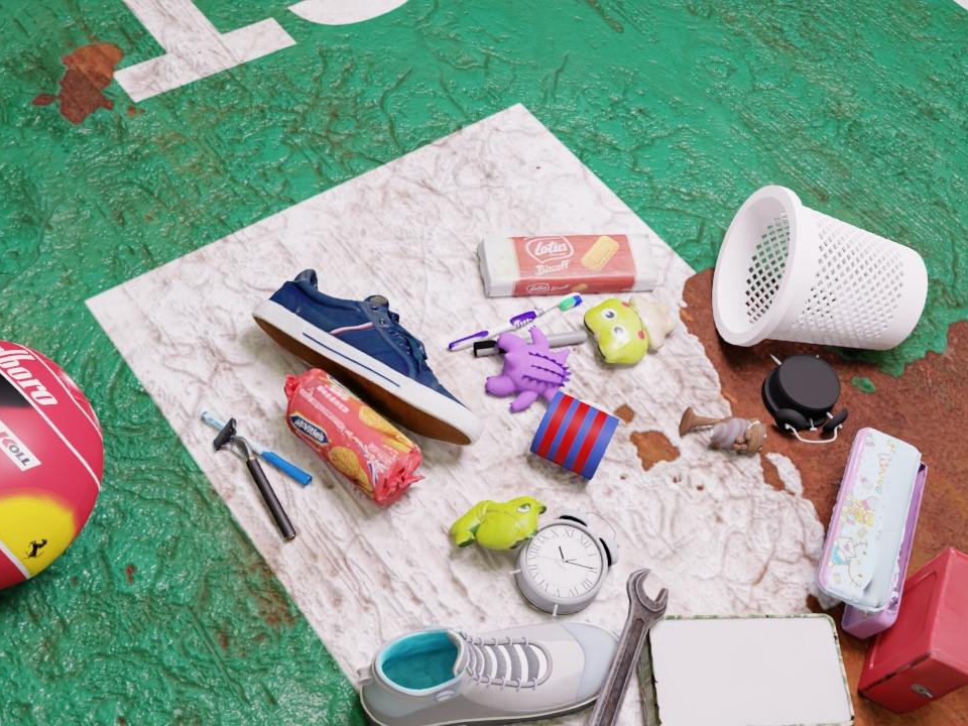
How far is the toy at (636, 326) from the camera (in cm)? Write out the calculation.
Edges: (597, 345), (667, 307)
Physical size ≈ 9.8 cm
Size in the image = √((667 − 597)² + (345 − 307)²) = 80 px
Focal length ≈ 930 px
Depth = focal length × physical size ÷ size in the image = 930 × 9.8 ÷ 80 = 113.9 cm
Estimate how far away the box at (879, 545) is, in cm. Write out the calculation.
Edges: (892, 436), (850, 634)
Physical size ≈ 22.0 cm
Size in the image = √((892 − 850)² + (634 − 436)²) = 202 px
Depth = focal length × physical size ÷ size in the image = 930 × 22.0 ÷ 202 = 101.3 cm
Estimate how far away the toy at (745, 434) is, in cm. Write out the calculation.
Edges: (680, 423), (766, 438)
Physical size ≈ 10.2 cm
Size in the image = √((766 − 680)² + (438 − 423)²) = 87 px
Depth = focal length × physical size ÷ size in the image = 930 × 10.2 ÷ 87 = 109.0 cm
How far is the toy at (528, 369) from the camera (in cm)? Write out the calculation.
Edges: (529, 329), (529, 406)
Physical size ≈ 8.9 cm
Size in the image = 406 − 329 = 77 px
Depth = focal length × physical size ÷ size in the image = 930 × 8.9 ÷ 77 = 107.5 cm
